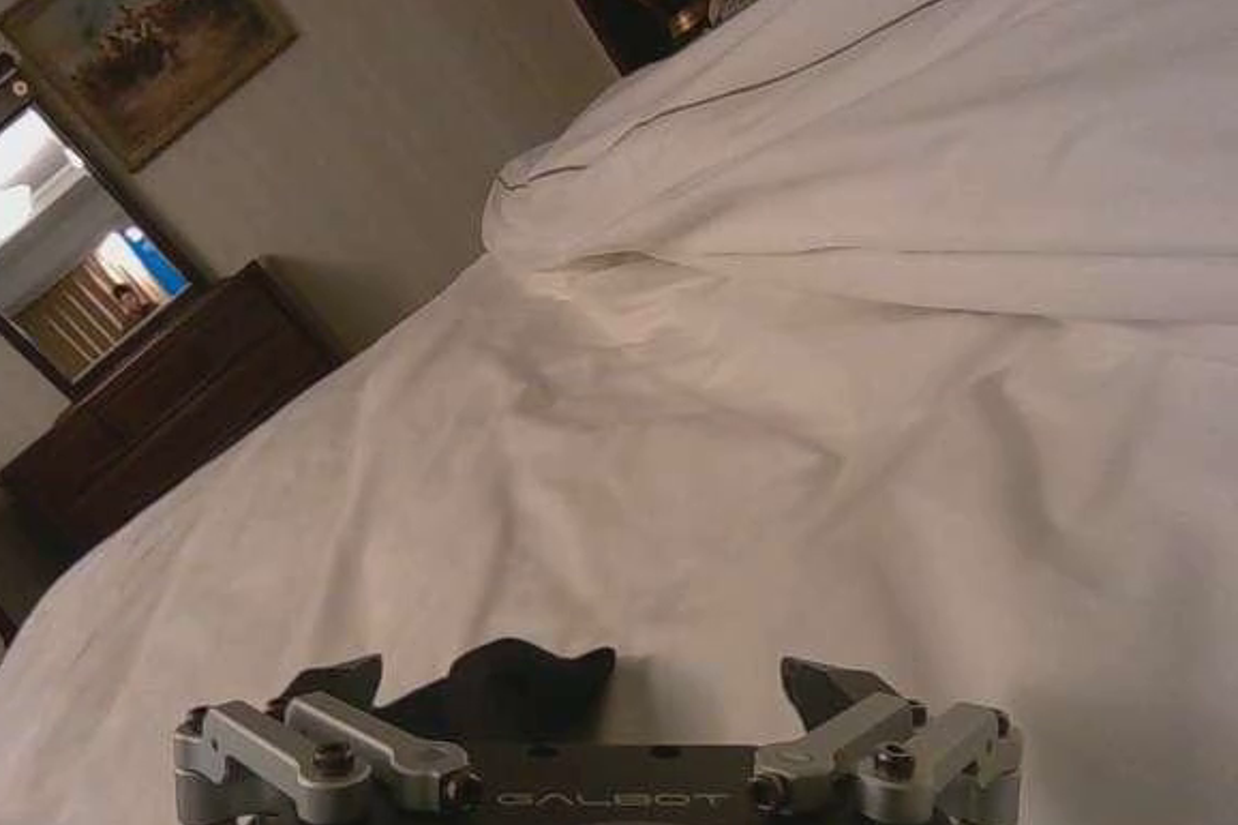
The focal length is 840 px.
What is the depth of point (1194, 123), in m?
0.240
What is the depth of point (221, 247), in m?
3.131
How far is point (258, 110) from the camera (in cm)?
302.3
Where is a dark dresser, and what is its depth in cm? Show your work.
Position in the image: (236, 354)
Edges: (23, 510), (293, 309)
Size in the image = √((293 - 23)² + (510 - 309)²) = 337 px
Actual size ≈ 112.5 cm
Depth = focal length × actual size / size in the image = 840 × 112.5 / 337 = 280.4 cm
